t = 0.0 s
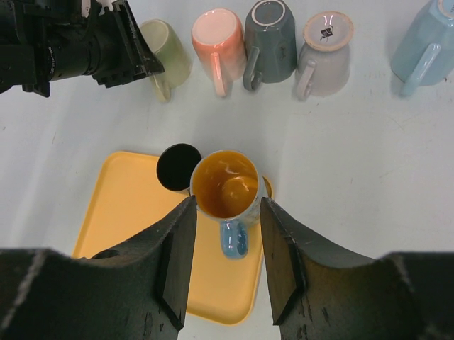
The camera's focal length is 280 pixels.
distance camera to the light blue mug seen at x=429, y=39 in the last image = 350 millimetres.
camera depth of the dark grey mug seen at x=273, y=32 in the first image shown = 382 millimetres.
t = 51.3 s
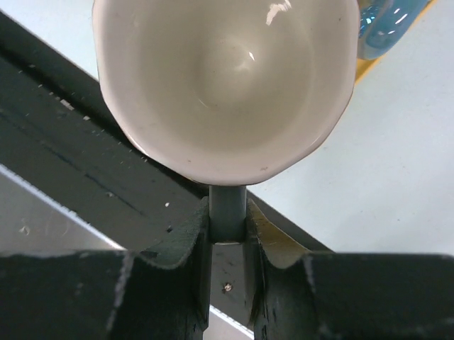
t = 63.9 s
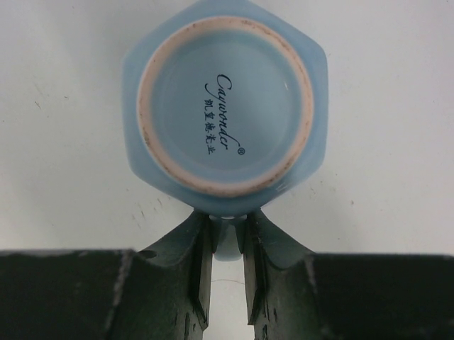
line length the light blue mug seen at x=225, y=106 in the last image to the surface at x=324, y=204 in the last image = 135 millimetres.
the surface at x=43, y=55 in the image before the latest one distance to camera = 285 millimetres.
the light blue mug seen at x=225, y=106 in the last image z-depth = 79 millimetres.
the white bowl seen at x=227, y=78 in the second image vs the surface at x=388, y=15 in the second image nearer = The white bowl seen at x=227, y=78 in the second image.
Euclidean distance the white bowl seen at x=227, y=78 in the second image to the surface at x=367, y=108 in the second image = 203 millimetres.
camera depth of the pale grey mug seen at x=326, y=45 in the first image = 374 millimetres.
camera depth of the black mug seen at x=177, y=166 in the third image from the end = 402 millimetres.
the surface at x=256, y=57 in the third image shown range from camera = 77 millimetres.
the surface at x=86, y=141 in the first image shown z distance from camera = 531 millimetres.
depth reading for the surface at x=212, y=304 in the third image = 200 millimetres.
